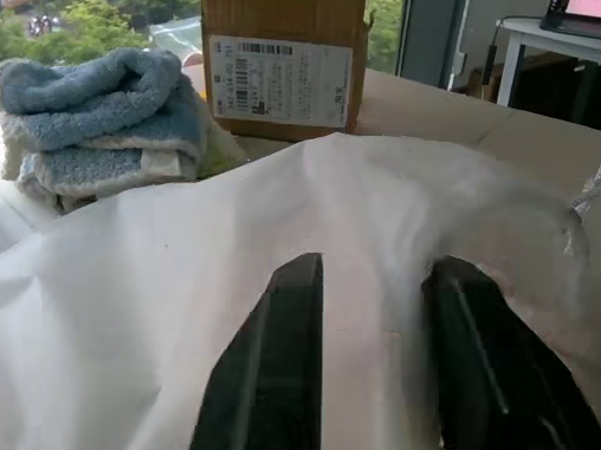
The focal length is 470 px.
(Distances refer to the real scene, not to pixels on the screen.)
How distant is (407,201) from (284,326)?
0.06m

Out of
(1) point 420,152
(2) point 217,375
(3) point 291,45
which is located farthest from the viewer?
(3) point 291,45

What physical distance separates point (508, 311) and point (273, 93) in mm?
374

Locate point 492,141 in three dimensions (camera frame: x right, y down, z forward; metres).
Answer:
(0.197, -0.086, 0.468)

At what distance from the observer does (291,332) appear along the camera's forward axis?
68mm

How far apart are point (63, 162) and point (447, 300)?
0.29 metres

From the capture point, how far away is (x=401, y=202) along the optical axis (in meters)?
0.11

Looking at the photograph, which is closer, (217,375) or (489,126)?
(217,375)

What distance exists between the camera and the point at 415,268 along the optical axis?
8.9cm

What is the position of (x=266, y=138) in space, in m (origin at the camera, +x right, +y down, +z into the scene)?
(-0.030, -0.080, 0.439)

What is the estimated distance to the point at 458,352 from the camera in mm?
69

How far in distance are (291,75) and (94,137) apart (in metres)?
0.17

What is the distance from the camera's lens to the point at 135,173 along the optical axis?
301mm

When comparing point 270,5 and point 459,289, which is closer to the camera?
point 459,289

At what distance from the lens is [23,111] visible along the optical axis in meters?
0.30

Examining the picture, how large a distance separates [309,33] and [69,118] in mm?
197

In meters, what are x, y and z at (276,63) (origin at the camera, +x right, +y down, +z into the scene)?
(-0.020, -0.138, 0.403)

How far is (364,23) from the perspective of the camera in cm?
39.2

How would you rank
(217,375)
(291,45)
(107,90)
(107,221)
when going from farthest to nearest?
1. (291,45)
2. (107,90)
3. (107,221)
4. (217,375)

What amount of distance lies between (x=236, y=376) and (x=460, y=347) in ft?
0.11

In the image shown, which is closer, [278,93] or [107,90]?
[107,90]

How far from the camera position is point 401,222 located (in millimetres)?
103

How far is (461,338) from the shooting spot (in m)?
0.07
